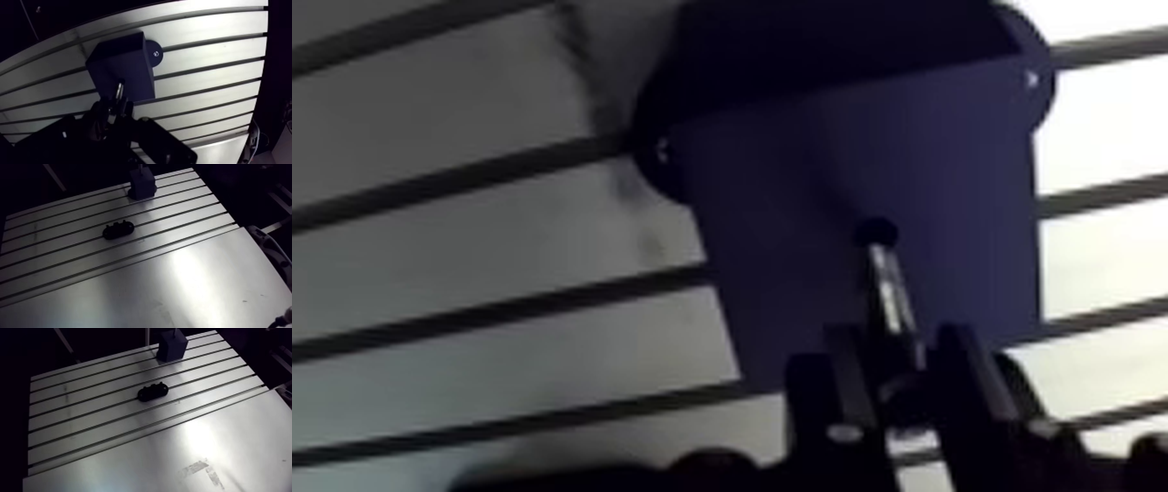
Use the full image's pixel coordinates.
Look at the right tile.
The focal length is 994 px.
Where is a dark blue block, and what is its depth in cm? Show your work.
Location: (836, 112)
Edges: (683, 203), (1035, 136)
Size in pixels = √((1035 − 683)² + (203 − 136)²) = 358 px
Physical size ≈ 7.6 cm
Depth = focal length × physical size / size in pixels = 994 × 7.6 / 358 = 21.1 cm
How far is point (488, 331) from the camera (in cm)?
31.9
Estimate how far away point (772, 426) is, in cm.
34.5
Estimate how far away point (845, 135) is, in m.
0.199
